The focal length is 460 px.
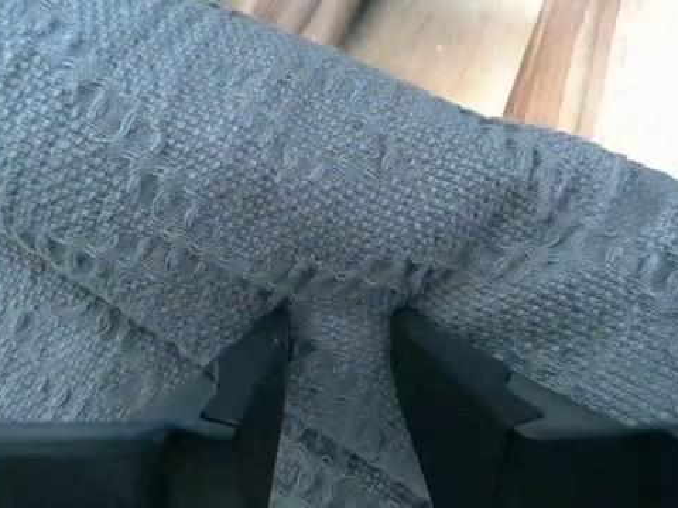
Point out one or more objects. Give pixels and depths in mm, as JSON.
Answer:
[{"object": "towel", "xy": [342, 339], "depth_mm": 104}]

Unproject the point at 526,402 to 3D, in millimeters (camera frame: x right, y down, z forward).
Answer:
(26, 21, 66)

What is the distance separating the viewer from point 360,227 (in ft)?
0.318

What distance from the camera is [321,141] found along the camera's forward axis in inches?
3.87

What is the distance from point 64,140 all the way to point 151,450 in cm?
8.6

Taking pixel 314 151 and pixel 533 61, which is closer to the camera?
pixel 314 151

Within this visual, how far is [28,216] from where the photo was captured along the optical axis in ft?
0.321

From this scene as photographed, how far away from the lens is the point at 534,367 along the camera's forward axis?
0.100 meters

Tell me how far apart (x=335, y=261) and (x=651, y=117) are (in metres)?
0.111

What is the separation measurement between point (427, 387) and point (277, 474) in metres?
0.043

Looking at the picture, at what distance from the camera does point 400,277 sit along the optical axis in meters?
0.100

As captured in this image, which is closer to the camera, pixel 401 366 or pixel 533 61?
pixel 401 366

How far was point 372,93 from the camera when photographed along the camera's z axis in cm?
10.3

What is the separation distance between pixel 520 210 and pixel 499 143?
15mm

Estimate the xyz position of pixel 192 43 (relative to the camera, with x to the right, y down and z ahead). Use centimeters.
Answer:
(-3.3, -4.8, 10.2)

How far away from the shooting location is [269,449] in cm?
7.9

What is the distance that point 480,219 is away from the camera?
10.0cm
